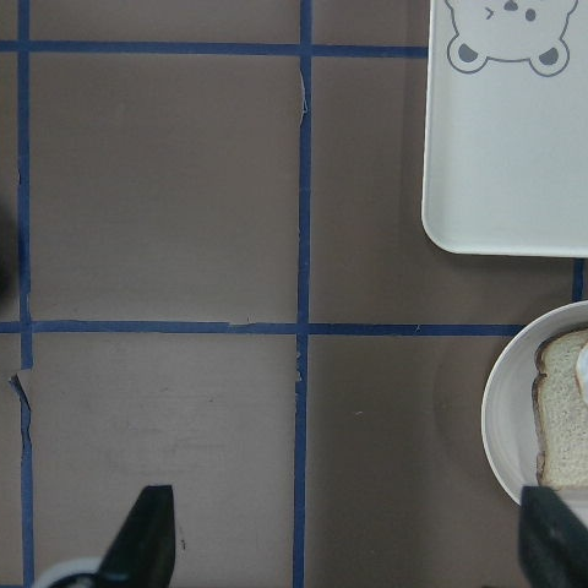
Q: Does the plate at [504, 418] lie left or right of the jaws?
A: right
Q: how far forward along the gripper's pointing direction is the plate at [504, 418] relative to the finger tips
A: 327 millimetres
